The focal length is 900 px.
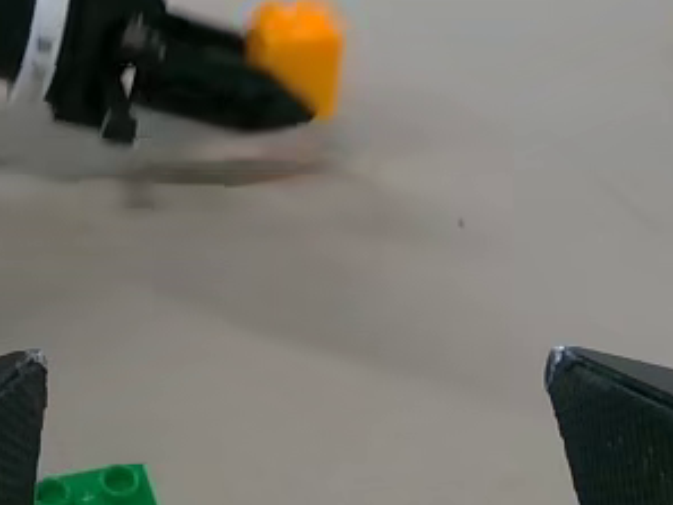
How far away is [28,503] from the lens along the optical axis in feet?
0.300

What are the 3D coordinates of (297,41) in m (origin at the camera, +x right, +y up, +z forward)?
(-0.016, 0.087, 0.379)

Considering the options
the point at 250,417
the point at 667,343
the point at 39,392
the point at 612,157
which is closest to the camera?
the point at 39,392

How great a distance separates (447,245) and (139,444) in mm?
163

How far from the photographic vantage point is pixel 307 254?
0.346 meters

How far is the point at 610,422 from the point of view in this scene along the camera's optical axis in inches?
3.65

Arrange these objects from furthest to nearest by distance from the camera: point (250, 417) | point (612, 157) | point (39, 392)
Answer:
point (612, 157) → point (250, 417) → point (39, 392)

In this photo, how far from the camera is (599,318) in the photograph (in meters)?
0.350

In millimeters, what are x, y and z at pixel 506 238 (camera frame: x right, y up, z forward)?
(68, 5, 381)

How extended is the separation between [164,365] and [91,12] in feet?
0.440

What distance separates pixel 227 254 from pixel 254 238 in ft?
0.049

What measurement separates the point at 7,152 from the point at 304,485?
0.196m

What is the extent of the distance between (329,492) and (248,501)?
0.024 m

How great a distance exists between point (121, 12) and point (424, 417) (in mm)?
181

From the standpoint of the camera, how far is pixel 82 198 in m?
0.345

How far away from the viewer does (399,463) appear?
10.61 inches

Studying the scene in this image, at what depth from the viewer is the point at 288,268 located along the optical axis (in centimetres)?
33.6

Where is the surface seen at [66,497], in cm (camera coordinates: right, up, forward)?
(-5.9, -5.4, 19.2)

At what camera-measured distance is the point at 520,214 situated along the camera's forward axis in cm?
40.0

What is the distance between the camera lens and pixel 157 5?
336 millimetres

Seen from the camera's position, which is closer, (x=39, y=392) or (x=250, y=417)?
(x=39, y=392)

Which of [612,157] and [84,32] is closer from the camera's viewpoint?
[84,32]

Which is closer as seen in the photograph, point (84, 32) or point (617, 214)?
point (84, 32)
